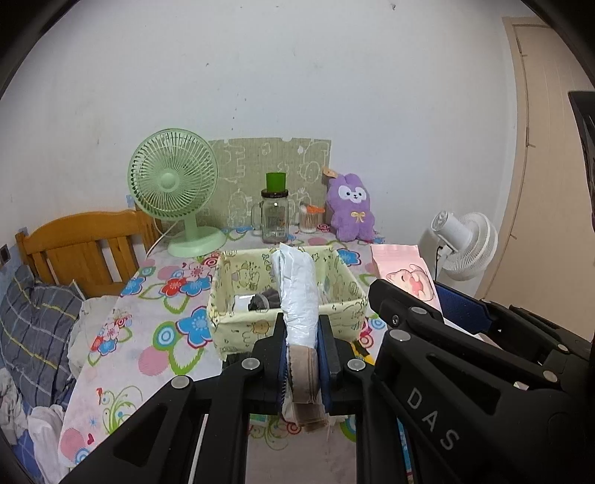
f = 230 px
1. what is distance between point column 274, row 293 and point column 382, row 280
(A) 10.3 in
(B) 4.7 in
(A)
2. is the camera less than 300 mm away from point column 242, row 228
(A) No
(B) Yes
(A)
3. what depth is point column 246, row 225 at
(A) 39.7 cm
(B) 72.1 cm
(B)
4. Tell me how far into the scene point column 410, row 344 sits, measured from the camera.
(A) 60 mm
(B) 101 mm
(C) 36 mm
(A)
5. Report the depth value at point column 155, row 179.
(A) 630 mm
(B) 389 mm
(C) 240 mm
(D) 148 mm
(B)
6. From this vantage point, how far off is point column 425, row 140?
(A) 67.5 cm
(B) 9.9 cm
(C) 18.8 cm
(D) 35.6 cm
(A)
